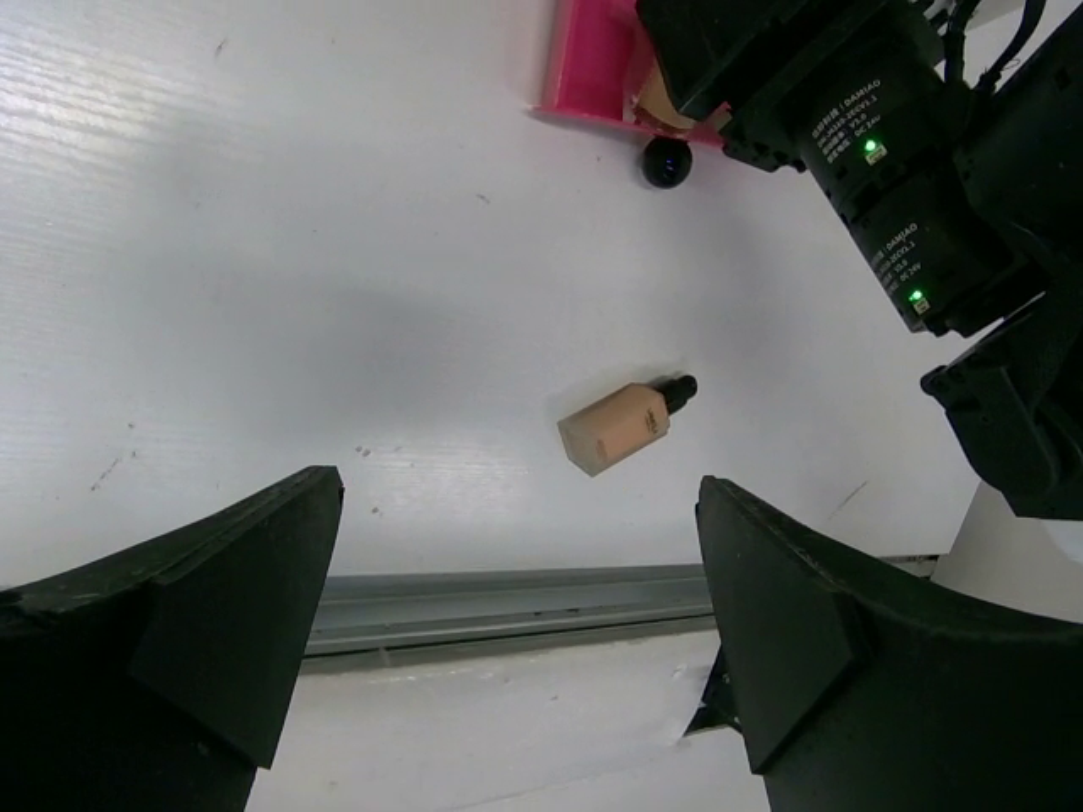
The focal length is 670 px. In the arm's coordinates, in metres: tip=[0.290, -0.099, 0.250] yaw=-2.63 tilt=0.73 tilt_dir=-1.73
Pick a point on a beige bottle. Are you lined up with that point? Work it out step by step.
Beige bottle: at (626, 422)
Where the gripper would land if lowered vertically: (310, 311)
Gap right in the picture: about 0.185 m
Gap up in the picture: about -0.085 m
Picture right, in the arm's axes = (cos(yaw), sin(yaw)) = (cos(-2.63), sin(-2.63)) = (-0.872, -0.490)
Picture up, in the arm's axes = (-sin(yaw), cos(yaw)) = (0.490, -0.872)
Move = gap right * picture right + gap up * picture up = 0.185 * (-0.872, -0.490) + (-0.085) * (0.490, -0.872) = (-0.203, -0.017) m
Target = tip + move = (0.290, -0.099) + (-0.203, -0.017) = (0.087, -0.116) m
Distance to move = sqrt((-0.203)^2 + (-0.017)^2) = 0.204 m
Lined up (within 0.02 m)? 0.204 >= 0.02, so no
